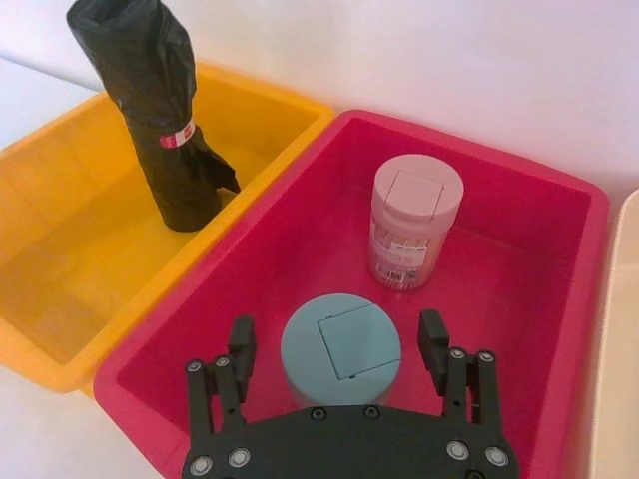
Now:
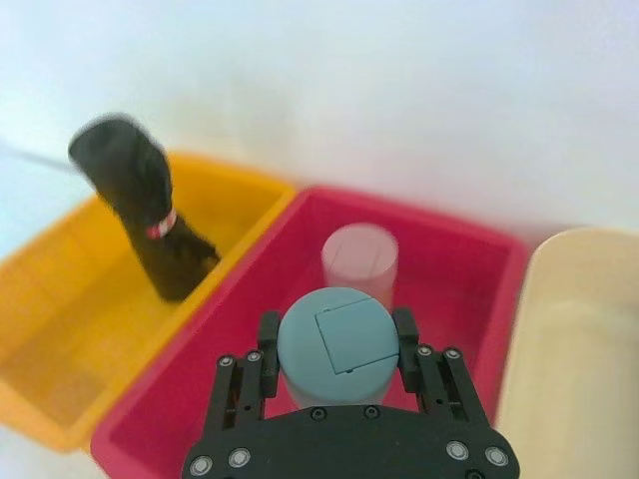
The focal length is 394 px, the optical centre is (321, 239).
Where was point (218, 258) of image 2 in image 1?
[238, 187]
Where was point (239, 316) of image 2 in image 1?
[266, 251]
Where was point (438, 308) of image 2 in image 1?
[487, 262]
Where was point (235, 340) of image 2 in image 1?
[259, 278]
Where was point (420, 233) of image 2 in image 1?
[482, 173]
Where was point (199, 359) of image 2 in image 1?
[220, 296]
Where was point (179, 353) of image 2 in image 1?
[200, 287]
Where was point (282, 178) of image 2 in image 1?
[316, 98]
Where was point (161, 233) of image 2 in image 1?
[177, 142]
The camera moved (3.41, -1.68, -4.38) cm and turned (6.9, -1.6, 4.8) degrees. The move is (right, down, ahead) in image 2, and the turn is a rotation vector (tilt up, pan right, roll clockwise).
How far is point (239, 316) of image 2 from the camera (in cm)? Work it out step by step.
In image 1: (266, 251)
Lens distortion: small
Without the rotation = (266, 251) rotated by (-6.9, 1.6, -4.8) degrees = (280, 303)
Parallax in x = 280 - 239 = 41 px
Pixels from centre = 280 - 321 = -41 px
Depth = (focal length * move right - pixels from centre * move ahead) / parallax = (394 * 3.41 - (-41) * (-4.38)) / 41 = (1343.54 - 179.58) / 41 = 1163.96 / 41 = 28.4 cm
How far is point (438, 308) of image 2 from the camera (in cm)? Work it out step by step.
In image 1: (487, 262)
Lens distortion: small
Without the rotation = (487, 262) rotated by (-6.9, 1.6, -4.8) degrees = (506, 296)
Parallax in x = 506 - 438 = 68 px
Pixels from centre = 506 - 321 = 185 px
Depth = (focal length * move right - pixels from centre * move ahead) / parallax = (394 * 3.41 - 185 * (-4.38)) / 68 = (1343.54 - (-810.3)) / 68 = 2153.84 / 68 = 31.7 cm
